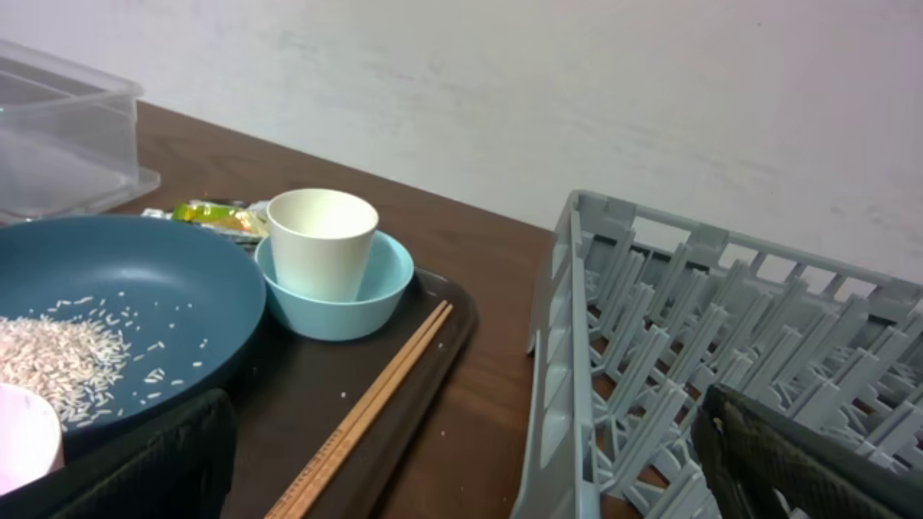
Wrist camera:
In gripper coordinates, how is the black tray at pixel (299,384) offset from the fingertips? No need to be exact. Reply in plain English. Using the gripper's own axes, the move from the fingertips to the black tray at pixel (299,384) is 105 mm left, 132 mm down and 172 mm forward.
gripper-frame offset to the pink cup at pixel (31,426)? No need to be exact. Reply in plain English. Measured from the fingertips in the end effector's frame, the pink cup at pixel (31,426) lies 147 mm left, 48 mm down and 48 mm forward.
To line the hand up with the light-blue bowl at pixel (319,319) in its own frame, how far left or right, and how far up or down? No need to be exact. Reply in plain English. The gripper should go 99 mm left and 106 mm down.
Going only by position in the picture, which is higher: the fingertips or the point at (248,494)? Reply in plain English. In the picture, the fingertips appear higher than the point at (248,494).
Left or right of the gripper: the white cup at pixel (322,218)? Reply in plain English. Left.
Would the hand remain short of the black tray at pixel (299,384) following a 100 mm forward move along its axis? Yes
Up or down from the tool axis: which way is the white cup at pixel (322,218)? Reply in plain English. To aim directly at the white cup at pixel (322,218), the end effector must shift, in its own frame, down.
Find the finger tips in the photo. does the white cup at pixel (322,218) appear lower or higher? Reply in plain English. The white cup at pixel (322,218) is higher in the photo.
